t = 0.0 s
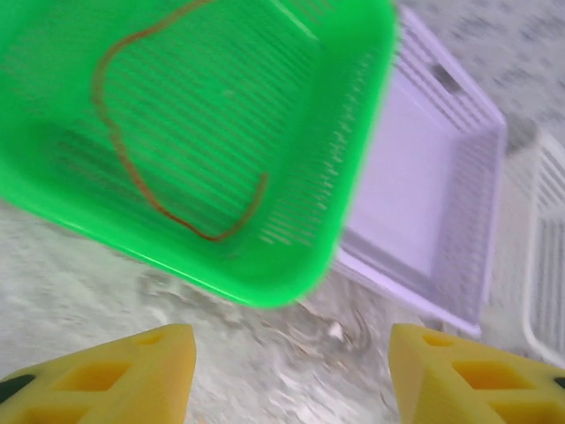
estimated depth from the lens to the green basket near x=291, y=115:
40.1 centimeters
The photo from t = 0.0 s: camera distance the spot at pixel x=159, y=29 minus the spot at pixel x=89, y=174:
4.6 centimeters
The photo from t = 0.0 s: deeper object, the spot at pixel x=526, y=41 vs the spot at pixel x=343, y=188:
The spot at pixel x=526, y=41
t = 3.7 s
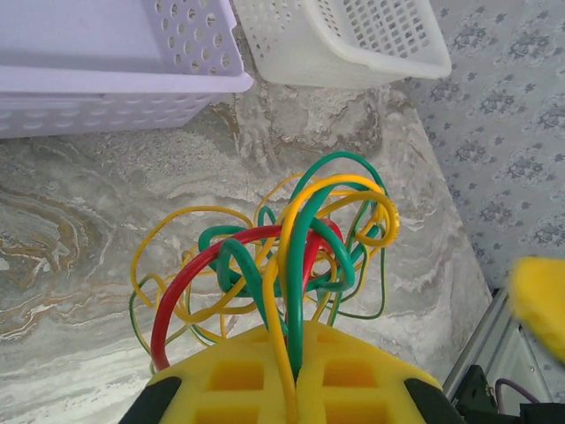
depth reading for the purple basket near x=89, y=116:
19.4 centimeters
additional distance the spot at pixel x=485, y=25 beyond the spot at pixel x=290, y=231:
46.3 centimeters
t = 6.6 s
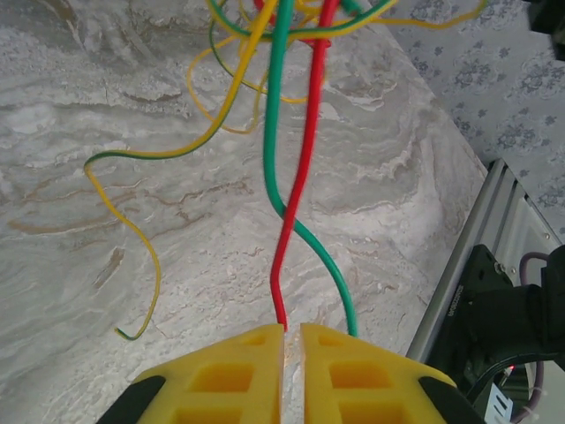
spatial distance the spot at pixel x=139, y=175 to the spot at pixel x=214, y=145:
5.9 centimeters
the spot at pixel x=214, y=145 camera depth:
24.8 centimeters
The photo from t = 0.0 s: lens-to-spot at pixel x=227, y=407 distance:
32.0 centimeters
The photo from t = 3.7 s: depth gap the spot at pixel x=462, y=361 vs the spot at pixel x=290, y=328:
38.2 centimeters
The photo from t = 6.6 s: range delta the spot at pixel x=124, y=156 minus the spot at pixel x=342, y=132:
-12.9 centimeters
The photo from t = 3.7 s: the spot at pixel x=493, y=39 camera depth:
53.6 centimeters
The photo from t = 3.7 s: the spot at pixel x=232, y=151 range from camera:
29.6 centimeters
